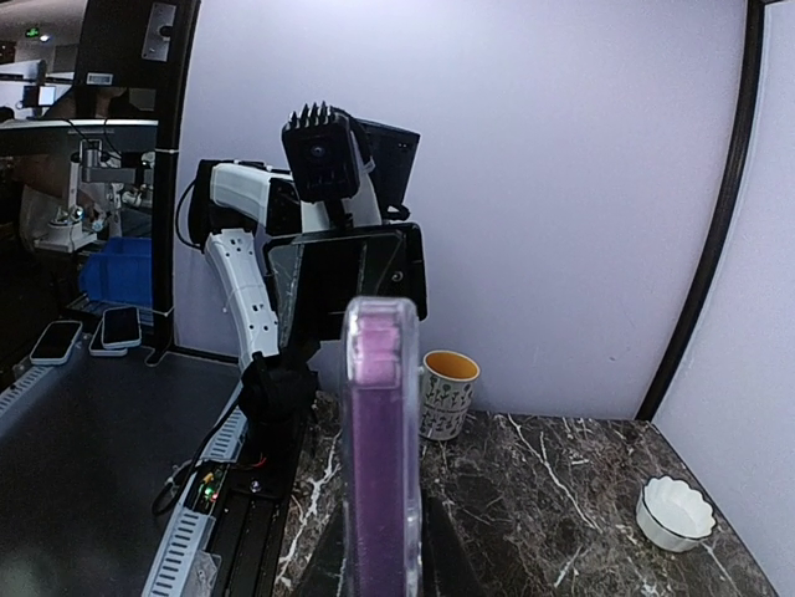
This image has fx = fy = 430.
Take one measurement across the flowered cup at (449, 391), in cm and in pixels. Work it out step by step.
Actual span ≈ 13.9 cm
Opposite edges: (447, 439), (452, 351)
Span in pixels = √((452 - 447)² + (439 - 351)²) = 88 px
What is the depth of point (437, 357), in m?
0.656
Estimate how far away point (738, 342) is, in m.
0.598
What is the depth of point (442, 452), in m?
0.614
